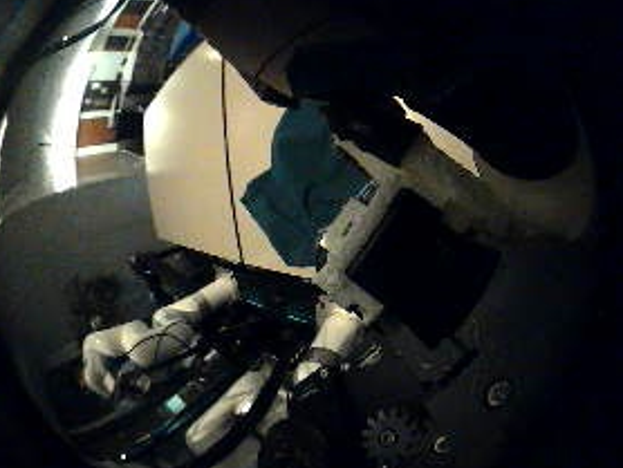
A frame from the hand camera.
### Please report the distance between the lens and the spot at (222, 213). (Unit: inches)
18 inches.

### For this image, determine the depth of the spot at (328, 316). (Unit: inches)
17 inches.

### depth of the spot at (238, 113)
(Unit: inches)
14 inches.

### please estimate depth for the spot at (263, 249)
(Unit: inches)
17 inches.

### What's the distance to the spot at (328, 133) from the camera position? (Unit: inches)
10 inches.

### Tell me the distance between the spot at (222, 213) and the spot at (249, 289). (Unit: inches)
12 inches.

